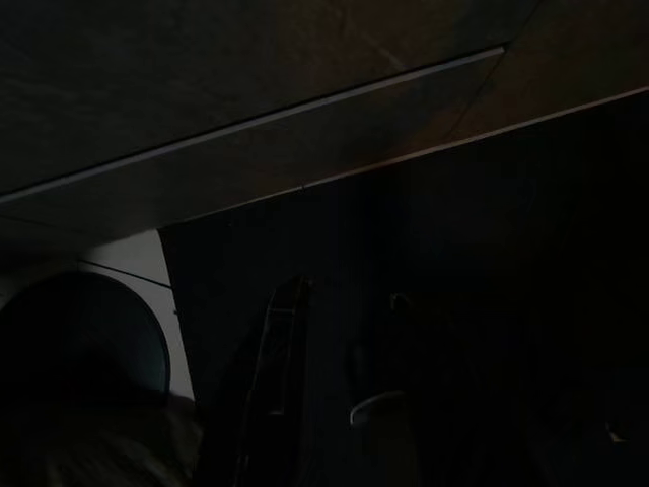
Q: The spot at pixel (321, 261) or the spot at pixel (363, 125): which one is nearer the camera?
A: spot at pixel (363, 125)
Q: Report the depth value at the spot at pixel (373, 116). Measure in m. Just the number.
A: 0.413
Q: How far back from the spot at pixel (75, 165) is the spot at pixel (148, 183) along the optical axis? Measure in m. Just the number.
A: 0.086
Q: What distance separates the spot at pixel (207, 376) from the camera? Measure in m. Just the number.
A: 0.661
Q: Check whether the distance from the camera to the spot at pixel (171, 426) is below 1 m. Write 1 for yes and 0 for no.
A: 1
